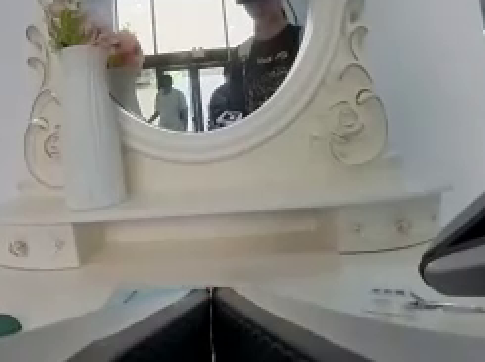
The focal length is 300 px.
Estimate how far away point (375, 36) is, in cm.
48.9
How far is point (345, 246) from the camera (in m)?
0.395
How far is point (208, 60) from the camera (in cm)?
53.2
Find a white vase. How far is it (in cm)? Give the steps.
Location: (88, 127)
Edge pixels: (63, 129), (118, 124)
Span in pixels = √((118 − 63)² + (129 − 124)²) = 55 px
Actual span ≈ 8.2 cm
Distance = focal length × actual span / span in pixels = 300 × 8.2 / 55 = 44.7 cm
